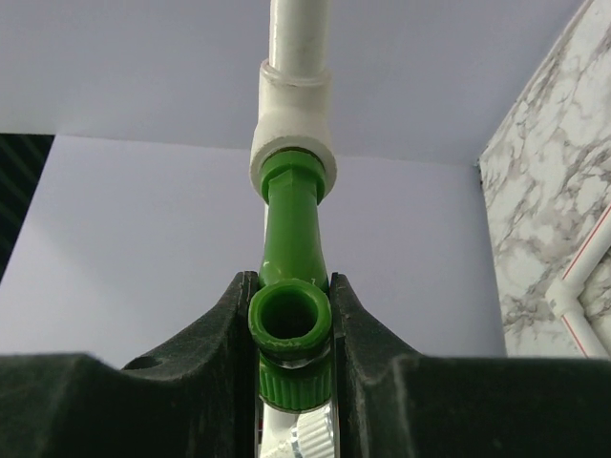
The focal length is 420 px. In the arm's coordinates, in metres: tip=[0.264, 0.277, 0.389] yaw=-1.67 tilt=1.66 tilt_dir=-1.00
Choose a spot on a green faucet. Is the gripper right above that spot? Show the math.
Green faucet: at (291, 238)
Where the gripper would land: right of the image
Gap right in the image ≈ 0.016 m (measured parallel to the ground, though from here the point appears left of the landing spot)
Gap up in the image ≈ -0.017 m
Image right, in the arm's axes = (cos(yaw), sin(yaw)) = (cos(-1.67), sin(-1.67)) = (-0.099, -0.995)
Image up, in the arm's axes = (-sin(yaw), cos(yaw)) = (0.995, -0.099)
Move = gap right × image right + gap up × image up = 0.016 × (-0.099, -0.995) + (-0.017) × (0.995, -0.099) = (-0.018, -0.014) m
Target = tip + move = (0.264, 0.277) + (-0.018, -0.014) = (0.246, 0.263) m
Distance to move = √((-0.018)² + (-0.014)²) = 0.023 m
Lined up (within 0.02 m)? 0.023 ≥ 0.02, so no
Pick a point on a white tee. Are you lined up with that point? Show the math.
White tee: at (292, 124)
Where the gripper would land: right of the image
Gap right in the image ≈ 0.063 m (measured parallel to the ground, though from here the point appears left of the landing spot)
Gap up in the image ≈ 0.019 m
Image right, in the arm's axes = (cos(yaw), sin(yaw)) = (cos(-1.67), sin(-1.67)) = (-0.099, -0.995)
Image up, in the arm's axes = (-sin(yaw), cos(yaw)) = (0.995, -0.099)
Move = gap right × image right + gap up × image up = 0.063 × (-0.099, -0.995) + 0.019 × (0.995, -0.099) = (0.013, -0.065) m
Target = tip + move = (0.264, 0.277) + (0.013, -0.065) = (0.277, 0.212) m
Distance to move = √(0.013² + (-0.065)²) = 0.066 m
Lined up (within 0.02 m)? 0.066 ≥ 0.02, so no
